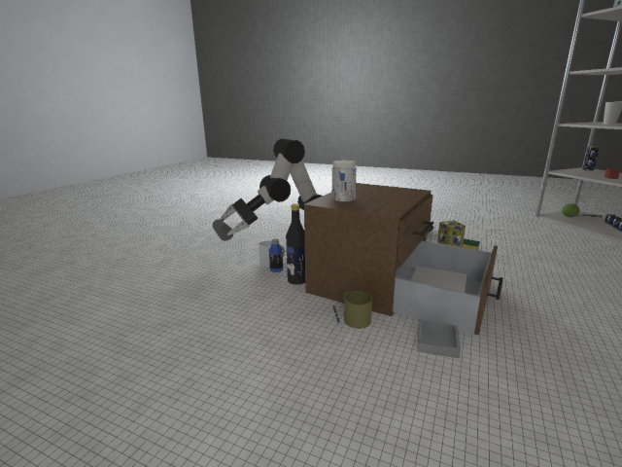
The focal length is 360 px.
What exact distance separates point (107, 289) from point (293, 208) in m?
0.76

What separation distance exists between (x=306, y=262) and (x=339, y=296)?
163 millimetres

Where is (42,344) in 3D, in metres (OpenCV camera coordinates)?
(-0.772, 0.320, 1.035)

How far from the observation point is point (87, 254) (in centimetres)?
166.1

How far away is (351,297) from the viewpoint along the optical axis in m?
1.14

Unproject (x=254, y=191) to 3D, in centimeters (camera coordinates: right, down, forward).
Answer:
(-44.5, -33.1, 282.2)

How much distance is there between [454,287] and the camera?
1246 mm

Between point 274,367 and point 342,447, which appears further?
point 274,367

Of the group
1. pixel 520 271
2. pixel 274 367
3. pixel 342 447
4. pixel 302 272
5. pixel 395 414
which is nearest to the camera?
pixel 342 447

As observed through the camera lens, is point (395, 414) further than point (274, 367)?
No

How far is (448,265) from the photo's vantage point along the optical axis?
138.8 cm

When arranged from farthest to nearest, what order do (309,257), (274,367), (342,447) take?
(309,257), (274,367), (342,447)

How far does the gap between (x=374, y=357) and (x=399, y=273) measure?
1.665 ft

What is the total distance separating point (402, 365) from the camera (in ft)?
3.08

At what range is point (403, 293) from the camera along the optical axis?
112.1 cm

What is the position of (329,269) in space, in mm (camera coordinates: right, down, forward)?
(64, 123, 1218)

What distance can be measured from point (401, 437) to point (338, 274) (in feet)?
1.81

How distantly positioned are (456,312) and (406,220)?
12.00 inches

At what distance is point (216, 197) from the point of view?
2.66 metres

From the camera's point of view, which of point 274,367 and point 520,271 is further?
point 520,271

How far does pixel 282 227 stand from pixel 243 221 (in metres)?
0.50

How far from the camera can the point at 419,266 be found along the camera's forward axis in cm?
145.0

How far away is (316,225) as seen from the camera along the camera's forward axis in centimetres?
119.2
